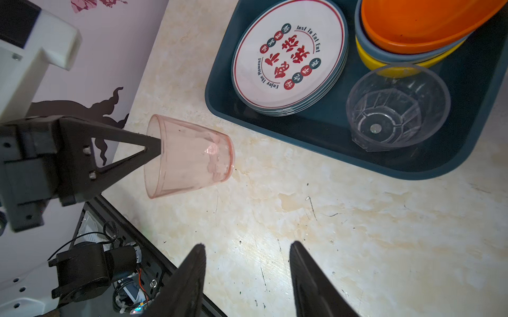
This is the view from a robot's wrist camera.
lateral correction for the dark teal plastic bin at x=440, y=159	Right
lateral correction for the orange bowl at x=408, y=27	Right
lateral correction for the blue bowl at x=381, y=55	Right
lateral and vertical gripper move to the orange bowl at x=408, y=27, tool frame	19.2 cm right, 11.4 cm up
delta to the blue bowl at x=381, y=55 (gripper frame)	15.6 cm right, 8.7 cm up, 16.3 cm forward
